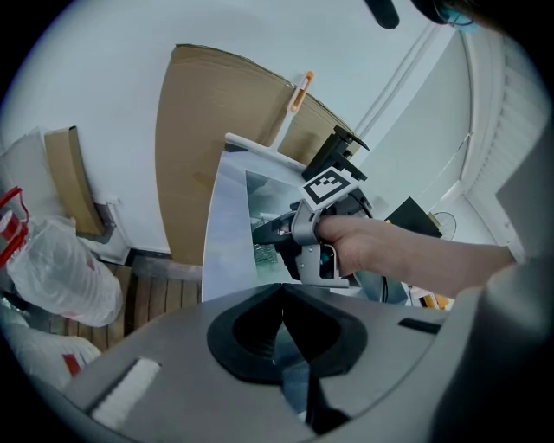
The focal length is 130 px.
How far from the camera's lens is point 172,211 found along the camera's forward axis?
1.416 ft

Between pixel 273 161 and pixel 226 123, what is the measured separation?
0.162 m

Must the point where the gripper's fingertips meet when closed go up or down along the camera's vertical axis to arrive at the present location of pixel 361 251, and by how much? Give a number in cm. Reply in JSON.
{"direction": "up", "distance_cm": 2.0}

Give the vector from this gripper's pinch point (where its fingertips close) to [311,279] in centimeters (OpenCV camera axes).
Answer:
(2.9, 1.3, 3.0)

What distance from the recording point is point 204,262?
0.103 metres

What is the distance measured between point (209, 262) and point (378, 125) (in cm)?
62.1

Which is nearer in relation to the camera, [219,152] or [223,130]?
[223,130]

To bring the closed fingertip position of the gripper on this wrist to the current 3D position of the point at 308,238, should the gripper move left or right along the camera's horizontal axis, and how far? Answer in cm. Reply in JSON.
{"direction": "right", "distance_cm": 2.6}

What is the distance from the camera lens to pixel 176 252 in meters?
0.628

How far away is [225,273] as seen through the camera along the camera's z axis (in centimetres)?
10.7

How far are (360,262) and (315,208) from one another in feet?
0.266

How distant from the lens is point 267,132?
31.3 centimetres

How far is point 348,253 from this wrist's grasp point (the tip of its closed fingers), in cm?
7.4

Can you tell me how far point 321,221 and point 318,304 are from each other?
0.105m

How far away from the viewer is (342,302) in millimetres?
64

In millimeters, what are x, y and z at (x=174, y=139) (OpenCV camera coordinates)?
(-279, -218, 261)

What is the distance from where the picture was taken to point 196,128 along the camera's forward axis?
0.852ft

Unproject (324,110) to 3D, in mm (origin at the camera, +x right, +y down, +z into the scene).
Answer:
(128, -311, 291)

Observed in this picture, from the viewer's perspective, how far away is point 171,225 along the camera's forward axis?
18.95 inches

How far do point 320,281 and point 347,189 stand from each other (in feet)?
0.354

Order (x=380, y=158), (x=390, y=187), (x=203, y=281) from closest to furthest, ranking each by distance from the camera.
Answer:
(x=203, y=281), (x=380, y=158), (x=390, y=187)

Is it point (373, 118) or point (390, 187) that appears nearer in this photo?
point (373, 118)

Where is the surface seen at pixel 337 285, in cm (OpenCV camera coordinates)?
(5.8, 6.4, 11.6)

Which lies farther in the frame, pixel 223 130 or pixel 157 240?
pixel 157 240

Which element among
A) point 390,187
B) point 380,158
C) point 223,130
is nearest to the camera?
point 223,130

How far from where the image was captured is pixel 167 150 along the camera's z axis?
274mm

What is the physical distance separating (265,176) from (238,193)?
0.100 meters
